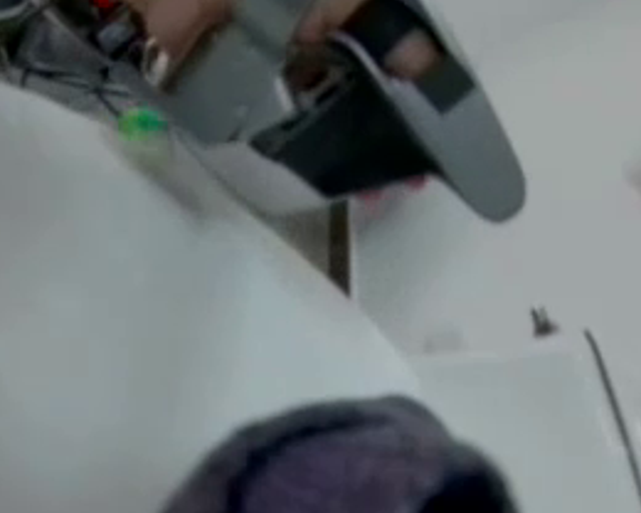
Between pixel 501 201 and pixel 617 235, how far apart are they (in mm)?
703

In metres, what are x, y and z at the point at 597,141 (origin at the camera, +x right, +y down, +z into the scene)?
(0.670, -0.330, 0.814)

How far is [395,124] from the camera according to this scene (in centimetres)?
17.9

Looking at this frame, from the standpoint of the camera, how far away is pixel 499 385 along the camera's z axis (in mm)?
316

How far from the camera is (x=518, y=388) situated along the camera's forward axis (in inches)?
12.01

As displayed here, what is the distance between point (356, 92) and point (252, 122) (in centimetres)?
5.4

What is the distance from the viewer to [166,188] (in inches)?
7.18

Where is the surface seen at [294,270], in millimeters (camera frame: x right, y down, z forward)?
(-16, 8, 227)

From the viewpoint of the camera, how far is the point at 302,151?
19.7 cm

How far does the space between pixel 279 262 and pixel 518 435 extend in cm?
25.9

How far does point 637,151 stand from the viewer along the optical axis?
72.2 cm

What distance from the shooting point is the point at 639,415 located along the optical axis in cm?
23.6

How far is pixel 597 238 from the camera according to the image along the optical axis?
2.183ft

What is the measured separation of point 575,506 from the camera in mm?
215

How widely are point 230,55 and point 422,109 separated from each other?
76 mm

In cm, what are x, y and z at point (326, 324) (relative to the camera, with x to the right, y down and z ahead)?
(0.3, 4.1, 22.7)

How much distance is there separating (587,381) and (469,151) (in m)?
0.27
